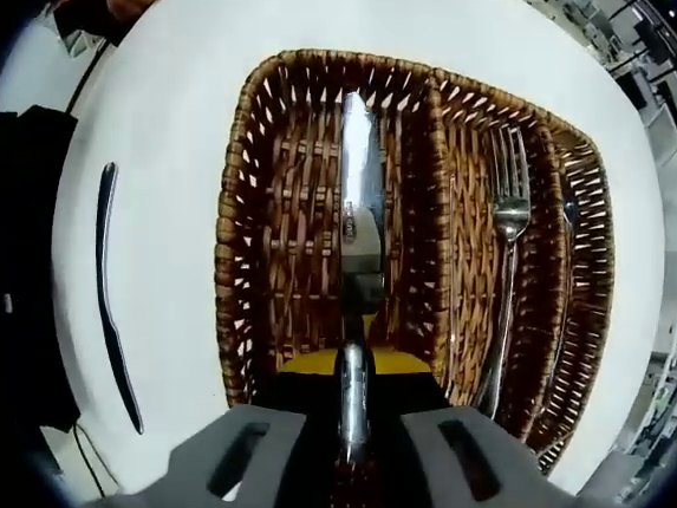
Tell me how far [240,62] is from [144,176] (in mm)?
110

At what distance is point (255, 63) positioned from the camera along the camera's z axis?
0.14 metres

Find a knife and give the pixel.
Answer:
(360, 215)

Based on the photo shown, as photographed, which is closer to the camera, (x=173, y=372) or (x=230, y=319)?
(x=230, y=319)

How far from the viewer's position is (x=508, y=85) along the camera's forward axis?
0.504ft

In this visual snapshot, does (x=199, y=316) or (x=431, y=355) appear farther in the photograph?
(x=199, y=316)

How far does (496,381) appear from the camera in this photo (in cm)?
13.0

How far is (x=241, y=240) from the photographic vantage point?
9.8 cm

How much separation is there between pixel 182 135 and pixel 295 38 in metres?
0.12

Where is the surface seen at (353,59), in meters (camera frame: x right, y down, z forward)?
(0.006, -0.089, 0.089)

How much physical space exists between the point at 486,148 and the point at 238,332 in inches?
7.10

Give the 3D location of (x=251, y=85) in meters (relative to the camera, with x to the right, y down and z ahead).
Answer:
(-0.039, -0.071, 0.084)

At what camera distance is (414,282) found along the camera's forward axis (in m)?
0.12

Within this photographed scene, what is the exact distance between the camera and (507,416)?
0.397 feet

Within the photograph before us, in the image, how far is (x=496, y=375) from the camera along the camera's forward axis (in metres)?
0.13

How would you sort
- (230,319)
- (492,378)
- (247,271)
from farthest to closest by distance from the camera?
(492,378) > (247,271) > (230,319)

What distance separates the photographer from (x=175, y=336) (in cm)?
13.2

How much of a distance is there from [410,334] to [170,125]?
206 millimetres
